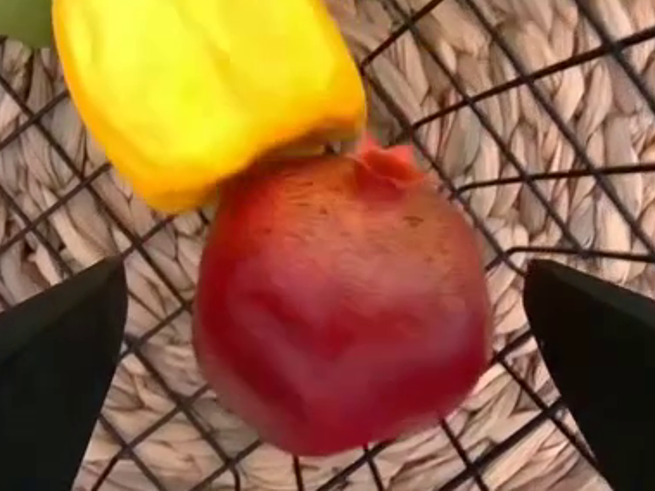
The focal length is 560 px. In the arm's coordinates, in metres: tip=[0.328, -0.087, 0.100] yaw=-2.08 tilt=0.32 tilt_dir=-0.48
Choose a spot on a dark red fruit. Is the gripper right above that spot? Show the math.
Dark red fruit: pixel (336, 299)
Going straight down, the gripper lands at: (334, 277)
Error right in the picture ≈ 0.000 m
Error up in the picture ≈ -0.004 m
Picture right, in the arm's axes = (cos(yaw), sin(yaw)) = (cos(-2.08), sin(-2.08)) = (-0.487, -0.873)
Picture up, in the arm's axes = (-sin(yaw), cos(yaw)) = (0.873, -0.487)
Move = error right * picture right + error up * picture up = 0.000 * (-0.487, -0.873) + (-0.004) * (0.873, -0.487) = (-0.003, 0.002) m
Goal = tip + move = (0.328, -0.087) + (-0.003, 0.002) = (0.325, -0.085) m
Length of the move = sqrt((-0.003)^2 + 0.002^2) = 0.004 m
Lined up (within 0.02 m)? 0.004 < 0.02, so yes
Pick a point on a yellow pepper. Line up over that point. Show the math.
Yellow pepper: pixel (199, 33)
Going straight down, the gripper lands at: (334, 277)
Error right in the picture ≈ -0.027 m
Error up in the picture ≈ 0.049 m
Picture right, in the arm's axes = (cos(yaw), sin(yaw)) = (cos(-2.08), sin(-2.08)) = (-0.487, -0.873)
Picture up, in the arm's axes = (-sin(yaw), cos(yaw)) = (0.873, -0.487)
Move = error right * picture right + error up * picture up = -0.027 * (-0.487, -0.873) + 0.049 * (0.873, -0.487) = (0.056, 0.000) m
Goal = tip + move = (0.328, -0.087) + (0.056, 0.000) = (0.384, -0.087) m
Length of the move = sqrt(0.056^2 + 0.000^2) = 0.056 m
Lined up before moving (within 0.02 m)? 0.056 >= 0.02, so no
